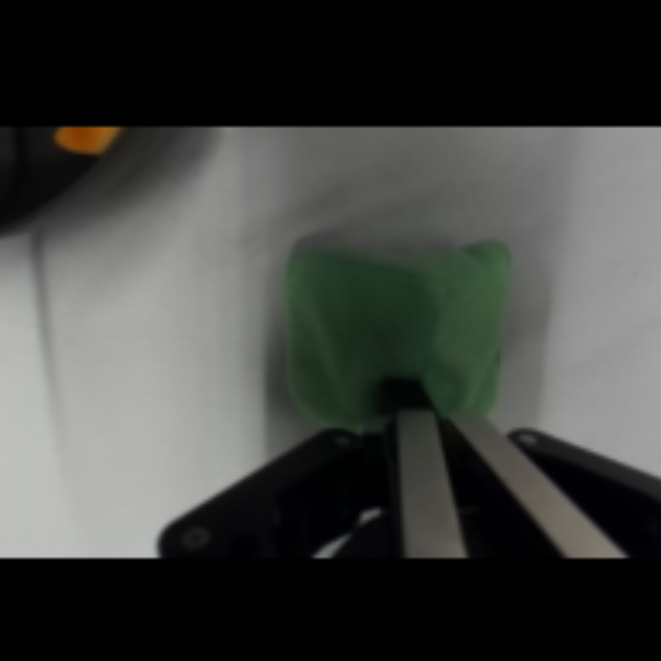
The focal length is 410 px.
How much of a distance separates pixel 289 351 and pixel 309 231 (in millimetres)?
57

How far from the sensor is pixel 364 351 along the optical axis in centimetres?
15.6

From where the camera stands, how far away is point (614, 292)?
7.96 inches

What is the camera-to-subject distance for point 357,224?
0.191m

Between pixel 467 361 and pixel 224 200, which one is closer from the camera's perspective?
pixel 467 361

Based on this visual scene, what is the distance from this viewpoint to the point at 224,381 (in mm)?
198

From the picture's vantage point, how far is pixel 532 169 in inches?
7.55

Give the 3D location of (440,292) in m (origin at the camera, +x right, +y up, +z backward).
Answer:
(0.039, 0.013, -0.148)

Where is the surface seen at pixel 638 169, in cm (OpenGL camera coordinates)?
(14.0, 7.3, -19.5)

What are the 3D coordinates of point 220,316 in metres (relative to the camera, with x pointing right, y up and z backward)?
(-0.051, 0.006, -0.193)

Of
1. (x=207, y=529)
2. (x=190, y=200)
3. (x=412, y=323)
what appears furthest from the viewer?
(x=190, y=200)

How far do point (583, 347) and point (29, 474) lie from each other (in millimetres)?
280

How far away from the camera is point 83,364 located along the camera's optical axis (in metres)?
0.193

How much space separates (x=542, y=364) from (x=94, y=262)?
217 millimetres

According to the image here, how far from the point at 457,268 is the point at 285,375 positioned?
0.092m

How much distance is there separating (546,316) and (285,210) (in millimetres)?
133

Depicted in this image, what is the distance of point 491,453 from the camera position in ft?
0.320

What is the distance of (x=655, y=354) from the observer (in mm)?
208

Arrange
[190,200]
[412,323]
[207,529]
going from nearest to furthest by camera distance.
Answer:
1. [207,529]
2. [412,323]
3. [190,200]

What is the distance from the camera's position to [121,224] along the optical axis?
18.5cm

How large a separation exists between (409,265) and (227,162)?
0.094 metres

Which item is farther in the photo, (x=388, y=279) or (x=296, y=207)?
(x=296, y=207)

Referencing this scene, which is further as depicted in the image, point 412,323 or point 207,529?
point 412,323
